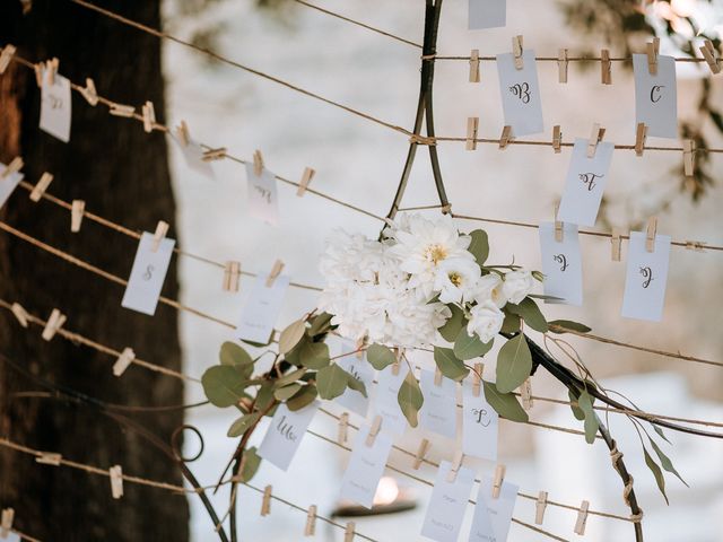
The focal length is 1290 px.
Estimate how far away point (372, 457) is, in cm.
143.9
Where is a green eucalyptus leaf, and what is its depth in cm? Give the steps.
Pixel: (513, 364)
Endpoints: (506, 392), (521, 333)
Size in pixels = √((521 - 506)² + (392 - 333)²) = 61 px
True size ≈ 6.0 cm
Depth = focal length × true size / size in pixels = 1290 × 6.0 / 61 = 126.9 cm
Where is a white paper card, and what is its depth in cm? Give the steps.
Pixel: (646, 278)
Endpoints: (642, 318), (644, 233)
Size in pixels = √((644 - 642)² + (318 - 233)²) = 85 px
True size ≈ 8.8 cm
Depth = focal length × true size / size in pixels = 1290 × 8.8 / 85 = 133.6 cm
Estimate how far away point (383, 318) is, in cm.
125.9
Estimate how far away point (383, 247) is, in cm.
128.8
